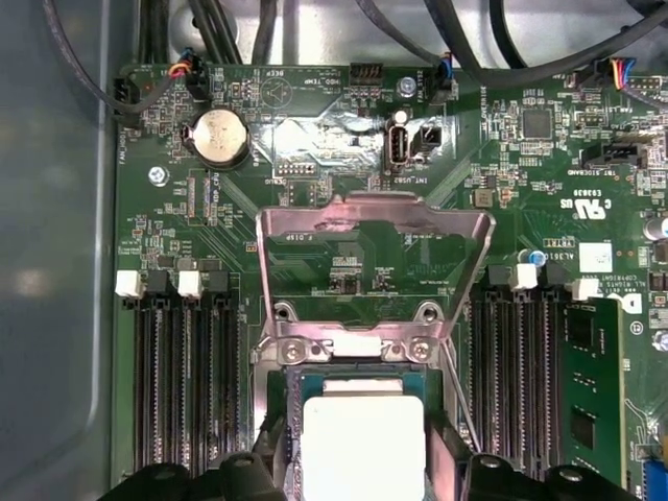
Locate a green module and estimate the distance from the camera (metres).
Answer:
(590, 387), 0.138 metres

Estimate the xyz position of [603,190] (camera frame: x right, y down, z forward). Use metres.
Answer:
(0.107, -0.026, 0.162)

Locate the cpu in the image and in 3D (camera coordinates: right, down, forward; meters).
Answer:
(360,439), at (0.009, 0.062, 0.140)

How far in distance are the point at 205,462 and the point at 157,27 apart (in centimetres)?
17.7

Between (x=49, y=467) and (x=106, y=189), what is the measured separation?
0.303ft

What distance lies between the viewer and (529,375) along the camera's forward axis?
154 mm

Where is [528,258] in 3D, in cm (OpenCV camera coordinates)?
(7.6, 0.1, 16.0)

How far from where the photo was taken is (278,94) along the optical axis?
6.26 inches

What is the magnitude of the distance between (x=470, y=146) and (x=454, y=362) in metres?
0.08

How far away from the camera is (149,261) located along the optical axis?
155 millimetres

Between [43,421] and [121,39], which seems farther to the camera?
[121,39]

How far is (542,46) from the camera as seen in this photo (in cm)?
17.7

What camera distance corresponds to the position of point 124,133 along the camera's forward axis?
15.6 cm

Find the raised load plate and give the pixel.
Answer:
[374, 211]

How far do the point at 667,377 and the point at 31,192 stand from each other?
0.749ft

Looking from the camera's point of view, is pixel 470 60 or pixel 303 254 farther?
pixel 303 254

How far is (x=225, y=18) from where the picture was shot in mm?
174

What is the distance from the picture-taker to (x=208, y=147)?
0.496 ft

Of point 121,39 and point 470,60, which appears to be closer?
point 470,60

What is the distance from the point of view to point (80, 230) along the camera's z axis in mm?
137
